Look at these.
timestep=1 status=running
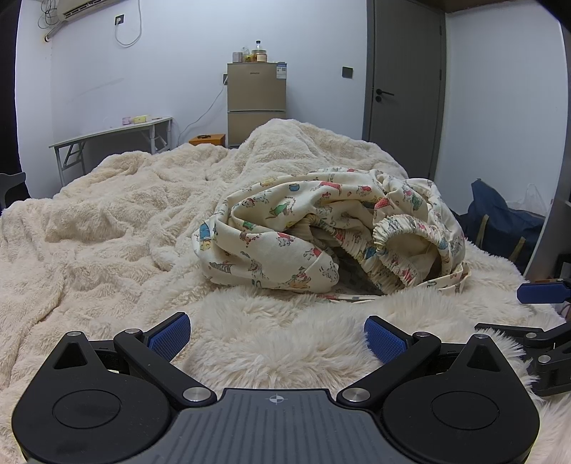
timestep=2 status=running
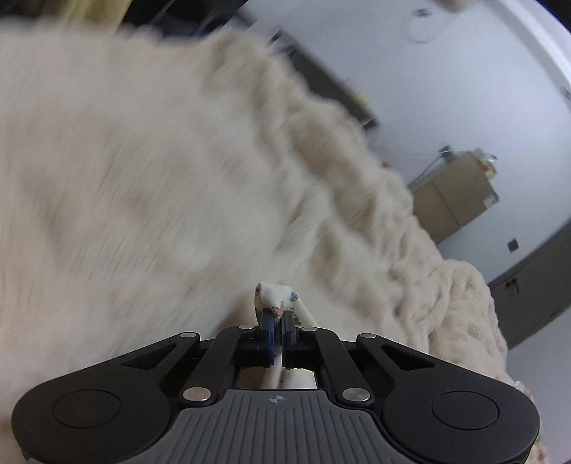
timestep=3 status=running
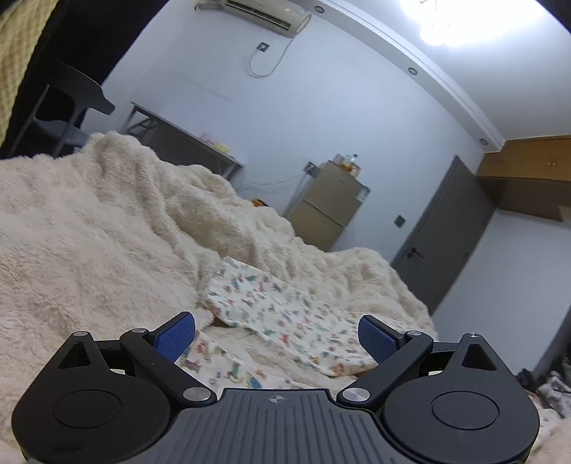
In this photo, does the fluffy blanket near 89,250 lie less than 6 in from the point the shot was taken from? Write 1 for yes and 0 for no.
0

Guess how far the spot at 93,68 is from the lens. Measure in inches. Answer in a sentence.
The camera is 42.1 in from the spot at 93,68.

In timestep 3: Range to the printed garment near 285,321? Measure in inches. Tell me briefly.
Approximately 18.7 in.

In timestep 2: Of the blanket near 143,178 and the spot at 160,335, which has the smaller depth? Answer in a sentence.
The spot at 160,335 is nearer the lens.

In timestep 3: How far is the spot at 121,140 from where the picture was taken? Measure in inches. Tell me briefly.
Estimated at 22.1 in.

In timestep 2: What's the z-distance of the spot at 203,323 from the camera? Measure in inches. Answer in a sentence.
I'd estimate 6.9 in.

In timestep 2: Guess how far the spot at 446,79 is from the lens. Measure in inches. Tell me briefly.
57.0 in.

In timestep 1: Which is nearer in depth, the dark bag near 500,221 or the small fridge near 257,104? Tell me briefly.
Going with the dark bag.

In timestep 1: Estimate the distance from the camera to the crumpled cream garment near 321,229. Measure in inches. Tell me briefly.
Depth: 8.4 in.

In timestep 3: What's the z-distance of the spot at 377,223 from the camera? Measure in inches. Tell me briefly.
93.0 in, roughly.

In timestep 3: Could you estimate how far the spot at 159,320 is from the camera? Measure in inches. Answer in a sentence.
The spot at 159,320 sits about 11.7 in away.

